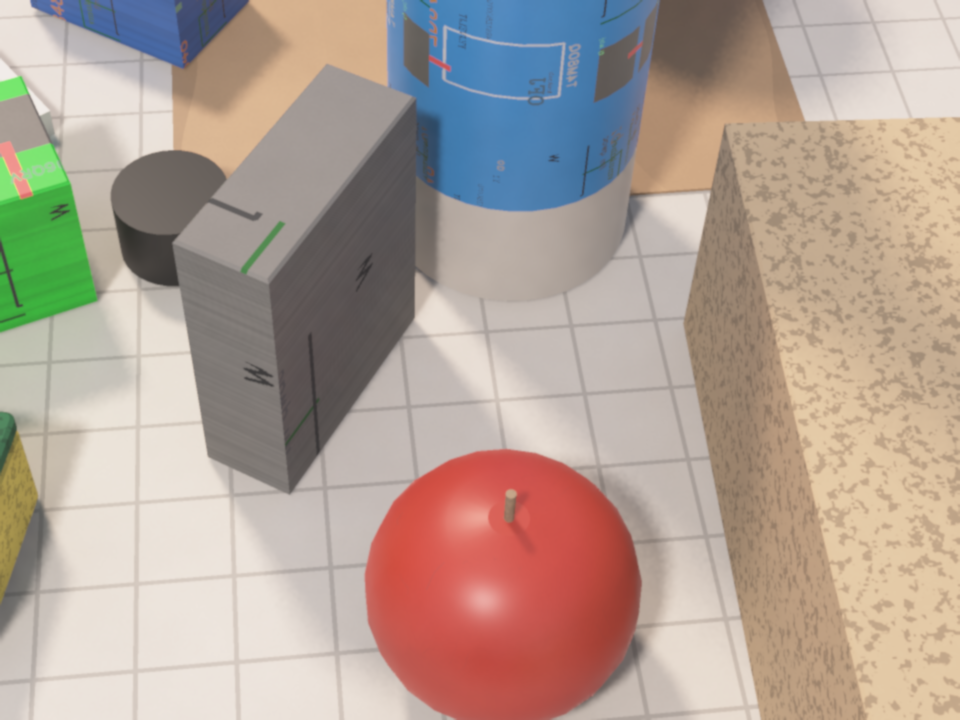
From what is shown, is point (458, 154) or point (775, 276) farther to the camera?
point (458, 154)

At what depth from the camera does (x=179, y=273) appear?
408 millimetres

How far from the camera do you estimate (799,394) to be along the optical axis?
1.263ft

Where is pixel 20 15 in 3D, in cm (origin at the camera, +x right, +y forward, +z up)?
(-16.2, 58.5, 12.1)

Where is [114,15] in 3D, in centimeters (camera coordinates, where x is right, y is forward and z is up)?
(-12.4, 56.5, 11.7)

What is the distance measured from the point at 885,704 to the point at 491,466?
0.111 metres

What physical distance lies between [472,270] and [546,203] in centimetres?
3.7

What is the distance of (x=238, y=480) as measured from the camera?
467 millimetres

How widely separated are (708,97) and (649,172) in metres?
0.043

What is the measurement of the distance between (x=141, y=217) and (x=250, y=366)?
9.3cm

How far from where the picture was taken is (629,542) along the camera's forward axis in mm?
404

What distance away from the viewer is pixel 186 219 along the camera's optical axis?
49.4 cm

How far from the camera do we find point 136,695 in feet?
1.396

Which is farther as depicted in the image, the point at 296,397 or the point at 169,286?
the point at 169,286

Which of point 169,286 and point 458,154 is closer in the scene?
point 458,154

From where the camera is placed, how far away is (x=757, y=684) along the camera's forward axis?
0.429 m

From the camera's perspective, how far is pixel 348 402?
0.479 m
